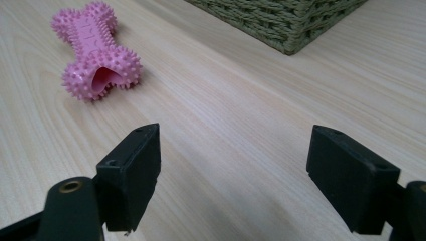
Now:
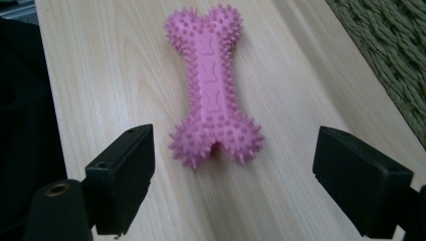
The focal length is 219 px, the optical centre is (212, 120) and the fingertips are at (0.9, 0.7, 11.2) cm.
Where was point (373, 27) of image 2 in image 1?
out of view
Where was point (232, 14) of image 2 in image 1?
[101, 4]
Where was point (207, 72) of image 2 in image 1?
[86, 33]
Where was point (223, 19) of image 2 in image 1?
[94, 7]
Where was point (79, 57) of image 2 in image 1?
out of view
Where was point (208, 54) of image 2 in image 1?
[86, 26]
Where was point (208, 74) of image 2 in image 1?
[87, 34]
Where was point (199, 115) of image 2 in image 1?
[82, 56]
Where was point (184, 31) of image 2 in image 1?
[65, 20]
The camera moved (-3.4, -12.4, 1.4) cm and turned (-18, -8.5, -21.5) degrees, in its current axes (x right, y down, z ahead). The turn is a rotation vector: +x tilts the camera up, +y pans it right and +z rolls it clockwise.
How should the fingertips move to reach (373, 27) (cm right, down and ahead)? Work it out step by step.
Match in image 1: out of view, so can't triangulate
Depth ≈ 15.8 cm
Right of the camera = (x − centre x) × depth / focal length = (373 − 212) × 15.8 / 219 = 11.6 cm
Down from the camera = (y − centre y) × depth / focal length = (27 − 120) × 15.8 / 219 = -6.7 cm
From the fingertips = (right, down, depth) − fingertips = (11.6, -6.7, 15.8) − (0.9, 0.7, 11.2) = (10.7, -7.4, 4.6) cm
Would closing now pinch that exact spot? no
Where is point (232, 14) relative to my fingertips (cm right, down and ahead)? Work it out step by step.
Match in image 1: (101, 4)
Lens distortion: small
Corrected for the turn = (101, 4) rotated by (18, 8.5, 21.5) degrees = (188, -133)
Parallax in y = -133 − 14 = -147 px
Pixels from centre = -133 − 120 = -253 px
Depth = (focal length × move down − pixels from centre × move ahead) / parallax = (219 × (-12.4) − (-253) × 1.4) / (-147) = (-2715.6 − (-354.2)) / (-147) = -2361.4 / (-147) = 16.1 cm
Right of the camera = (x − centre x) × depth / focal length = (232 − 212) × 16.1 / 219 = 1.5 cm
Down from the camera = (y − centre y) × depth / focal length = (14 − 120) × 16.1 / 219 = -7.8 cm
From the fingertips = (right, down, depth) − fingertips = (1.5, -7.8, 16.1) − (0.9, 0.7, 11.2) = (0.6, -8.5, 4.9) cm
Would closing now pinch that exact spot? no
